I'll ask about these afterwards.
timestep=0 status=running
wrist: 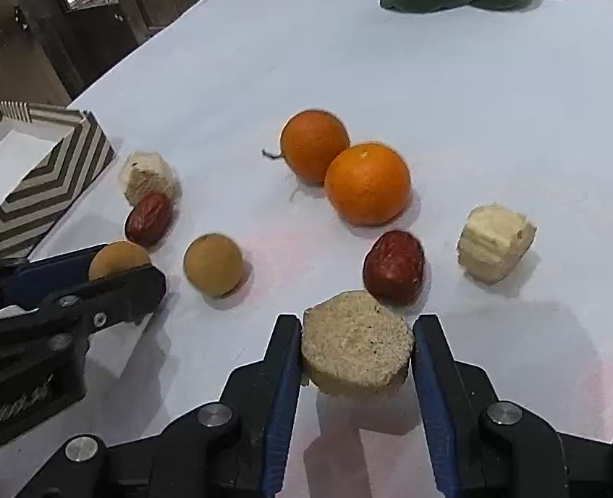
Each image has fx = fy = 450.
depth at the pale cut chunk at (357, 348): 11.3 cm
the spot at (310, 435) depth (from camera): 13.5 cm
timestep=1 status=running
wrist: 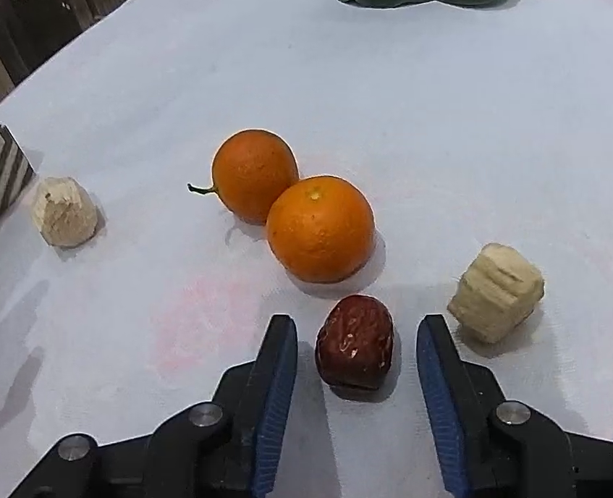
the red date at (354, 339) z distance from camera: 11.5 cm
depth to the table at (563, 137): 16.4 cm
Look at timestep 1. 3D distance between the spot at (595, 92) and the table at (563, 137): 4.6 cm
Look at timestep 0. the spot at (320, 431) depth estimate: 13.6 cm
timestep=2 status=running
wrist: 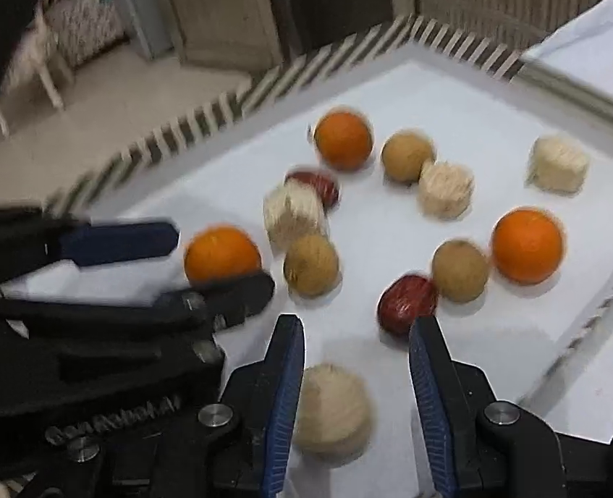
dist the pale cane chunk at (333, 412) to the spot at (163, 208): 16.6 cm
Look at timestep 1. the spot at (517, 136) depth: 16.9 cm
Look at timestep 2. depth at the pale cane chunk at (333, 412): 13.7 cm
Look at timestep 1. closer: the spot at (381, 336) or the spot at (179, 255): The spot at (381, 336)
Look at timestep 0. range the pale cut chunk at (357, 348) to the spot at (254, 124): 17.3 cm
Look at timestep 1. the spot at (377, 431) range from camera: 11.6 cm
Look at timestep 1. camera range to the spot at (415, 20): 23.8 cm
